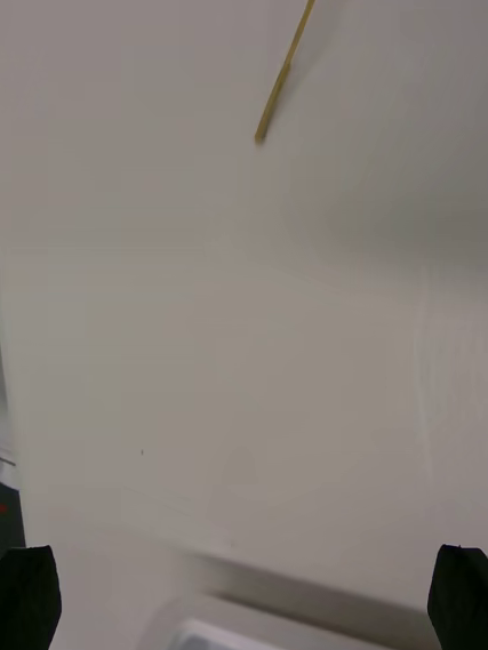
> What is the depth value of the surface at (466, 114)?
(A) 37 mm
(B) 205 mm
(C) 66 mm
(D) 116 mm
B
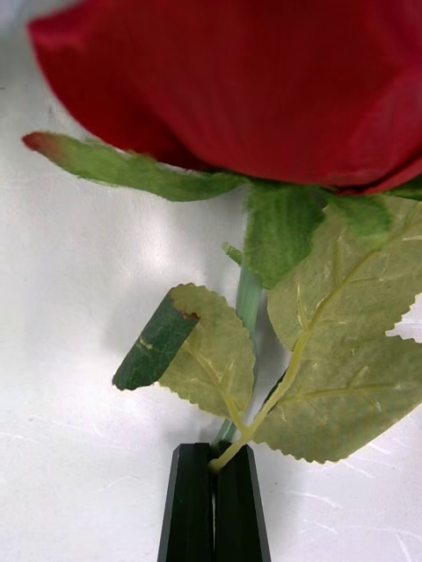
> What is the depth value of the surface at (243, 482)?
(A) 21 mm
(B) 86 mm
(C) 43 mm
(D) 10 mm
B
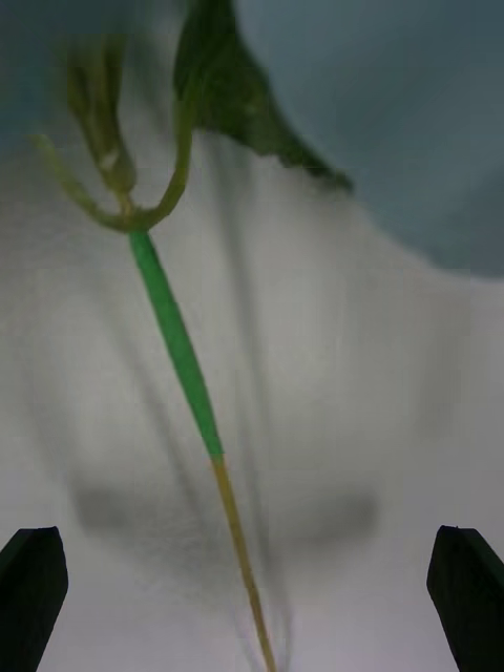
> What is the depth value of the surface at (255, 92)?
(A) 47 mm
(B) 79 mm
B
